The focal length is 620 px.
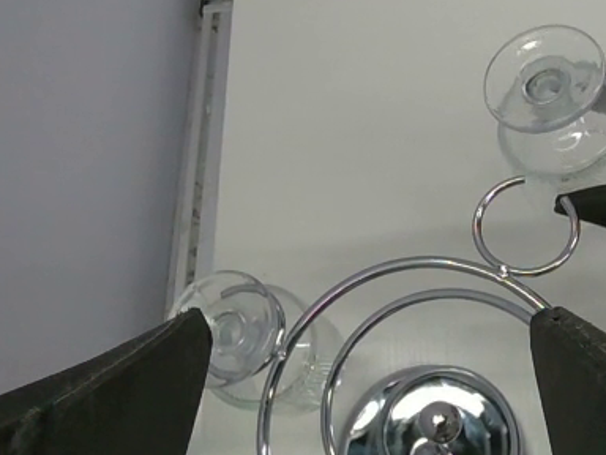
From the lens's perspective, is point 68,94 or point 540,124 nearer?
point 540,124

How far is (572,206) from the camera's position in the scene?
1.025 feet

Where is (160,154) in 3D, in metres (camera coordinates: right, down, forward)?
(-0.135, -0.070, 0.622)

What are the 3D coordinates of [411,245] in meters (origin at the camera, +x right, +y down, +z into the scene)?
(0.095, 0.016, 0.534)

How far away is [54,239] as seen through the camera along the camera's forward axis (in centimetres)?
45.9

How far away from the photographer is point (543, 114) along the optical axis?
0.276 metres

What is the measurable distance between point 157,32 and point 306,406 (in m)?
0.389

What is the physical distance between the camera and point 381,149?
57.4 centimetres

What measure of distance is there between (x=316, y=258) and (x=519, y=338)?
18.8 centimetres

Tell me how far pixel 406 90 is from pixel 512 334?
25.3 centimetres

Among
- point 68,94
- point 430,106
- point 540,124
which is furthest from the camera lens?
point 430,106

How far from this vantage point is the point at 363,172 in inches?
22.43

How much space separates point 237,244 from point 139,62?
0.192 meters

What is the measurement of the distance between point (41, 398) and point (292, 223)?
475mm

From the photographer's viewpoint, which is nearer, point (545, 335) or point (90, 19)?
point (545, 335)

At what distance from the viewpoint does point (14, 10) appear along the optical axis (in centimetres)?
43.4

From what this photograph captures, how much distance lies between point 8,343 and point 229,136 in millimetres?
287

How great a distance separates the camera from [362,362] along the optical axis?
507mm

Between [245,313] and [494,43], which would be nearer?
[245,313]

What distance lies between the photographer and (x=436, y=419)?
46.1 cm

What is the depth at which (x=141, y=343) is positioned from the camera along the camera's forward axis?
0.121 metres

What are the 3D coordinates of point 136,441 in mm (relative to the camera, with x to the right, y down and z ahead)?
(-29, 38, 113)

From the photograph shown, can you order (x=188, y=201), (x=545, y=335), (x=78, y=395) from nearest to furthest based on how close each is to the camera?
(x=78, y=395) → (x=545, y=335) → (x=188, y=201)
